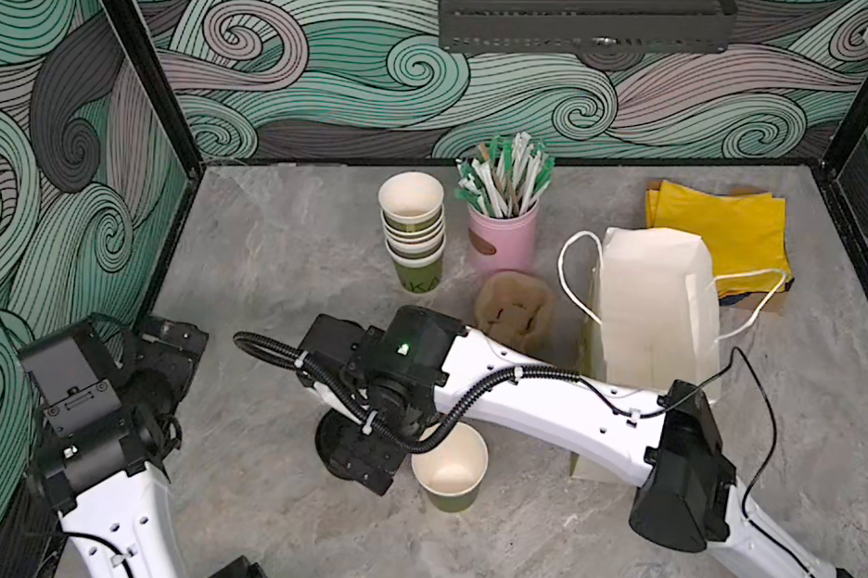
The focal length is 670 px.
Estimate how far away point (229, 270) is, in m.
1.080
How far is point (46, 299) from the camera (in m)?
0.875
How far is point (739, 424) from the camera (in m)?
0.917
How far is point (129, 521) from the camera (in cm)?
46.2
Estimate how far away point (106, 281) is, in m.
1.003
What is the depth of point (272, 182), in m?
1.207
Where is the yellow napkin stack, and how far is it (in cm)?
(747, 236), 106.6 cm
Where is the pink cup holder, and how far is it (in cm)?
(494, 245), 99.5 cm
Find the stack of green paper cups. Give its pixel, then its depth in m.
(412, 204), 0.968 m
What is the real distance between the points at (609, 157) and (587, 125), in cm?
8.7
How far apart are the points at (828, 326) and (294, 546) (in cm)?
80.8
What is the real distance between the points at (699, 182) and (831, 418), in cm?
45.2
